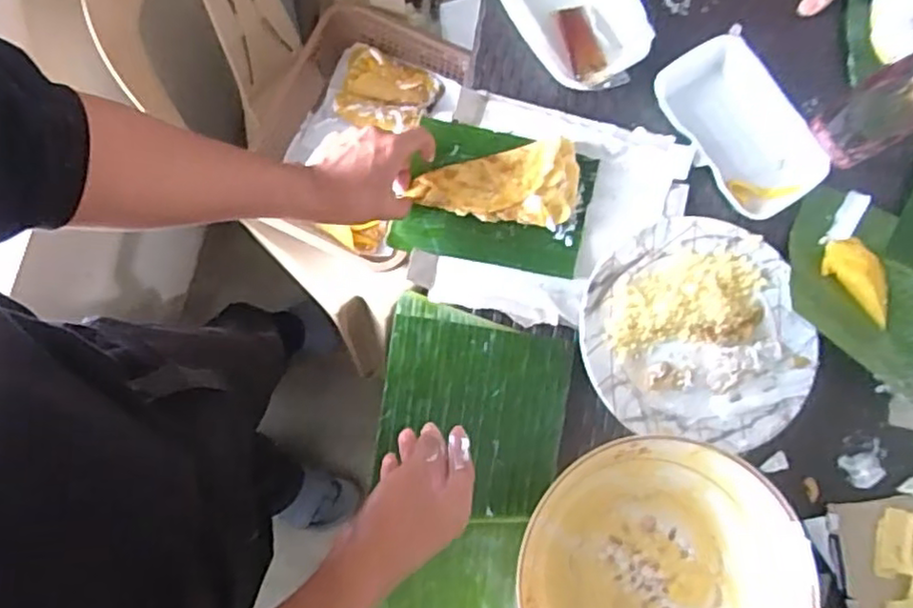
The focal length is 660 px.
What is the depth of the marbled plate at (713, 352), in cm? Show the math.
Endpoints: (578, 337), (819, 338)
Real size ≈ 22.8 cm
Size in the image = sqrt((819 - 578)^2 + (338 - 337)^2) = 241 px
Depth = focal length * real size / size in the image = 660 * 22.8 / 241 = 62.4 cm
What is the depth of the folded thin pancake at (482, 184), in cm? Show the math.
Endpoints: (405, 192), (578, 190)
Real size ≈ 16.5 cm
Size in the image = sqrt((578 - 405)^2 + (192 - 190)^2) = 173 px
Depth = focal length * real size / size in the image = 660 * 16.5 / 173 = 62.9 cm
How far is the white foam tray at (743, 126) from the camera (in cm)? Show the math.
Endpoints: (683, 54), (794, 204)
Real size ≈ 18.6 cm
Size in the image = sqrt((794 - 683)^2 + (204 - 54)^2) = 187 px
Depth = focal length * real size / size in the image = 660 * 18.6 / 187 = 65.6 cm
